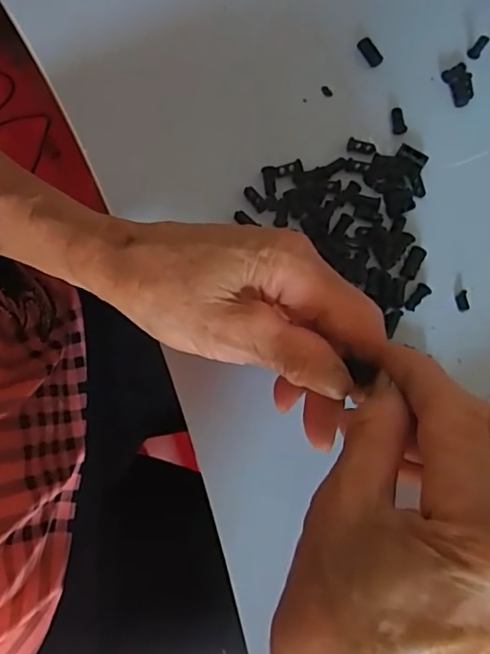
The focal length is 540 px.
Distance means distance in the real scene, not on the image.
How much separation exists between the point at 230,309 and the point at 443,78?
0.231 m

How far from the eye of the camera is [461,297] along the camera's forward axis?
0.302 metres

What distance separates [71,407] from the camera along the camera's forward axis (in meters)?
0.409

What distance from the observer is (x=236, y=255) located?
0.675 feet

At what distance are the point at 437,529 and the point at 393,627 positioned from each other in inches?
1.03

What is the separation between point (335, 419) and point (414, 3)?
28.2 centimetres

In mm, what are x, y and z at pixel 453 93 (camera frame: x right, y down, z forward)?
(130, -149, 323)

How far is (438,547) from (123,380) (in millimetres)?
322

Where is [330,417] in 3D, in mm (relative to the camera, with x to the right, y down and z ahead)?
(36, 35, 240)

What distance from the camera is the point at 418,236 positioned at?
302mm

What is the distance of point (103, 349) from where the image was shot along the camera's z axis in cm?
43.3

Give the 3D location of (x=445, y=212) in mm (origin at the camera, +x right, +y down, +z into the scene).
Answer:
(115, -70, 308)

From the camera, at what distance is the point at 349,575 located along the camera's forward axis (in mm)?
160

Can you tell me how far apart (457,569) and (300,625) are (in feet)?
0.147

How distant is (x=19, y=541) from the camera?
355 mm

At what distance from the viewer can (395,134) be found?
31.6 cm

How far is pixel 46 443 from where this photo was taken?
0.376 meters
